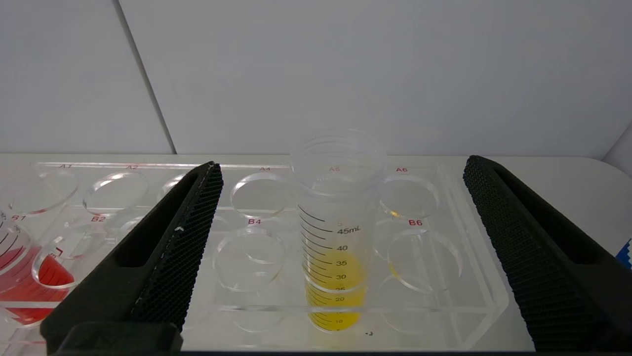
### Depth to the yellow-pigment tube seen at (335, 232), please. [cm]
10.6

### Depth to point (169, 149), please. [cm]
29.4

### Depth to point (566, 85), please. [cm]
24.9

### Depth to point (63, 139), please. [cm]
28.9

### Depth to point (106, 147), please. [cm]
29.5

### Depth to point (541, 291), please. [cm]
8.1

